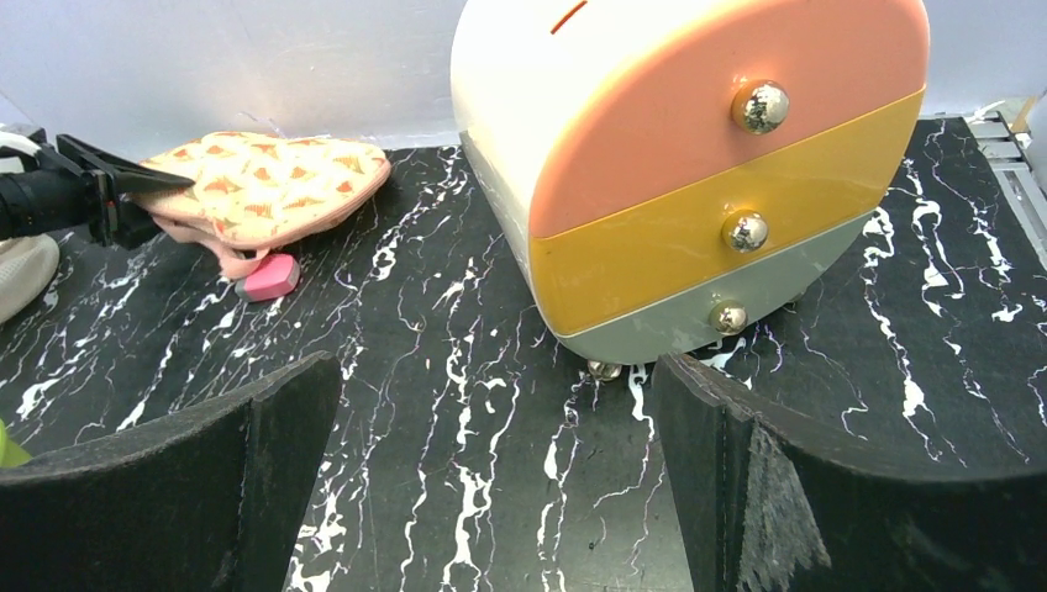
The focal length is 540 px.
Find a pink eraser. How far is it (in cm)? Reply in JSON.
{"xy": [271, 283], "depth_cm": 50.2}
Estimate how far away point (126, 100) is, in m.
0.685
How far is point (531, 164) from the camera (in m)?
0.240
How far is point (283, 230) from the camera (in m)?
0.515
